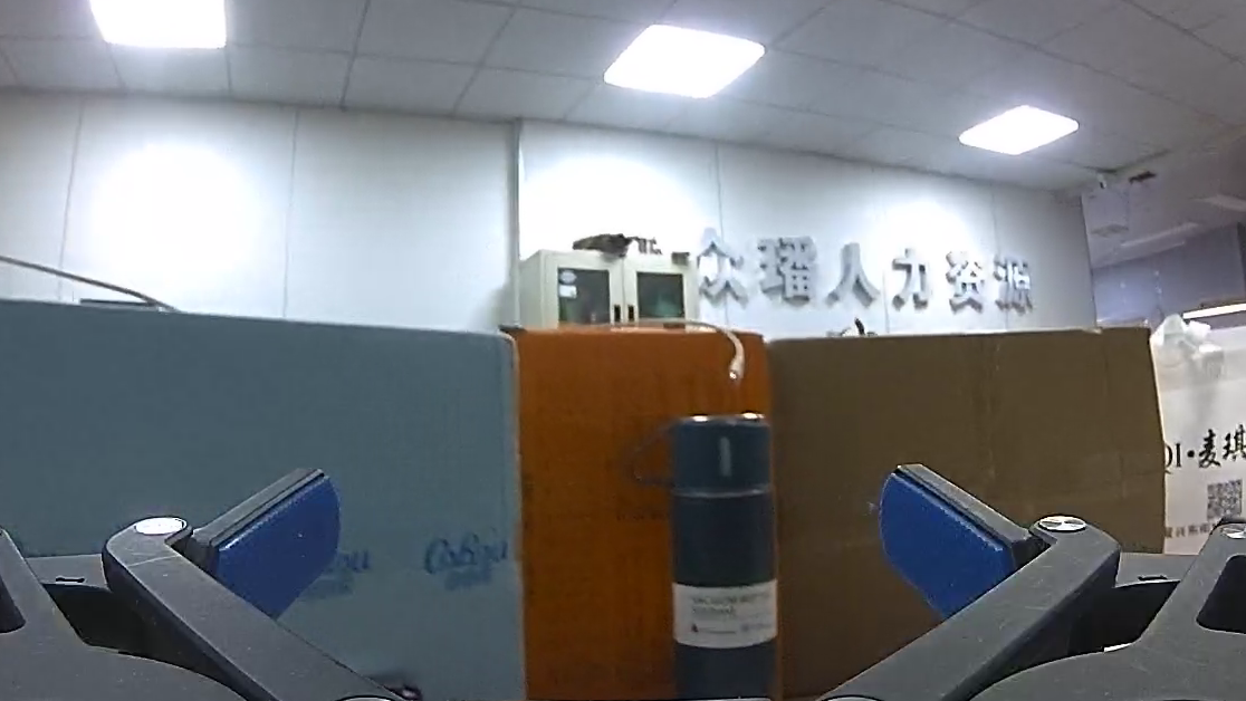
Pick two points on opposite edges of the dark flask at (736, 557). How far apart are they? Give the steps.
Physical size ≈ 6.5 cm
Endpoints: (671, 559), (775, 556)
Apparent size = √((775 − 671)² + (559 − 556)²) = 104 px
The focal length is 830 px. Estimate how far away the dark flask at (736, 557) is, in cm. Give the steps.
Distance from the camera = focal length × physical size ÷ apparent size = 830 × 6.5 ÷ 104 = 51.9 cm
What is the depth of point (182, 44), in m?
3.324
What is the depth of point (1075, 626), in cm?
7.8
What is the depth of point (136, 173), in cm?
362.9
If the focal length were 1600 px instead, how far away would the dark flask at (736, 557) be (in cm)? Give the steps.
Distance from the camera = focal length × physical size ÷ apparent size = 1600 × 6.5 ÷ 104 = 100.0 cm
